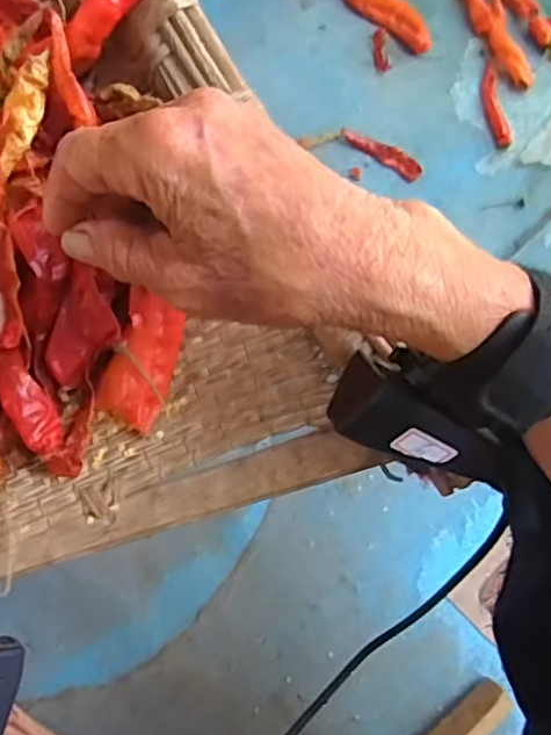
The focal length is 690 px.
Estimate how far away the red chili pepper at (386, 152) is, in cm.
79.3
